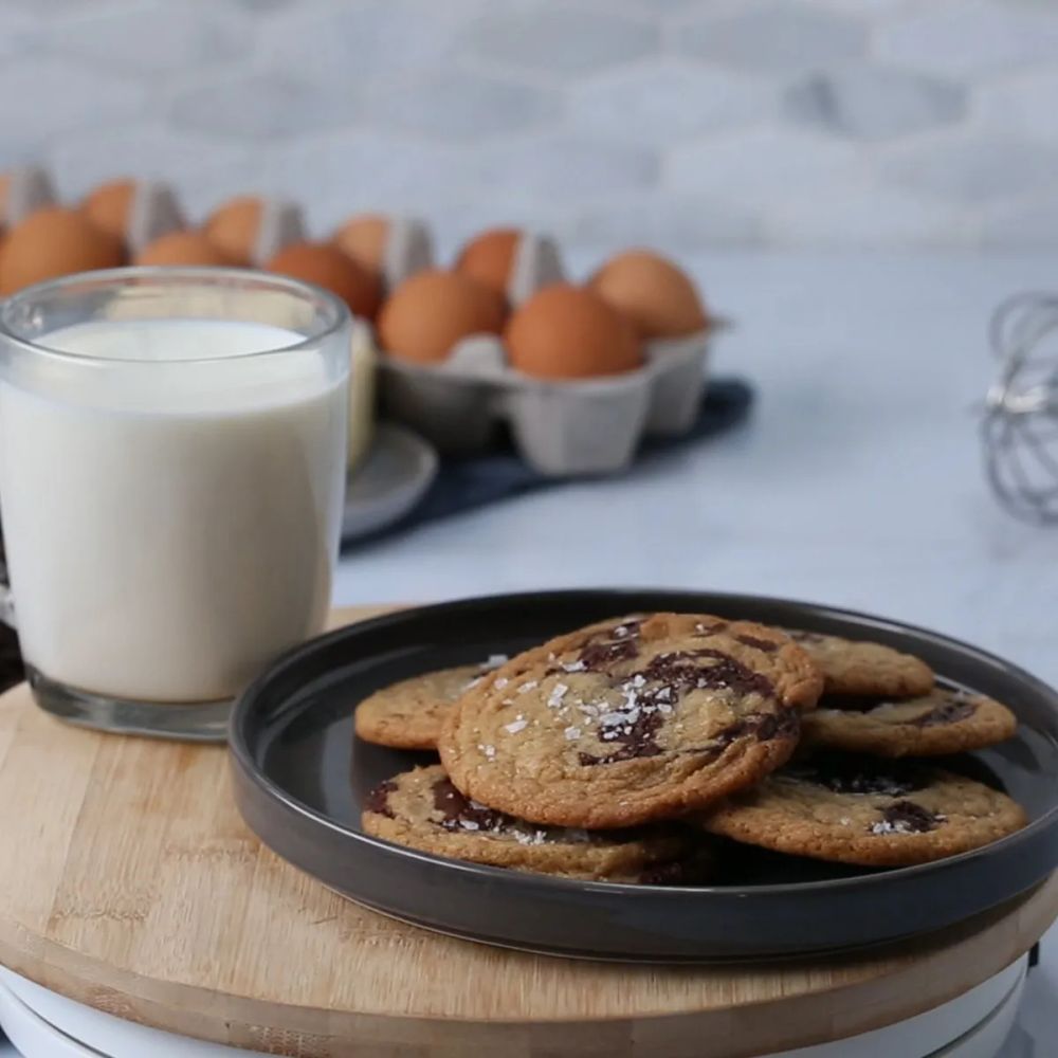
What's larger, the chocolate chip cookie @ x=628, y=722 or the melted chocolate chunk @ x=706, y=674? Format: JSON
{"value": "chocolate chip cookie"}

Which is nearer to the camera, would you say: the brown egg @ x=570, y=335 or the melted chocolate chunk @ x=706, y=674? Format: JSON
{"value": "melted chocolate chunk"}

Depth check: which is nearer the camera, the egg carton @ x=545, y=404 or the chocolate chip cookie @ x=628, y=722? Format: JSON
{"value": "chocolate chip cookie"}

Not the pixel distance, the real one: how far is the chocolate chip cookie @ x=628, y=722 from the melted chocolate chunk @ x=706, y=674? Give it in metres. Format: JSON
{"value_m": 0.023}

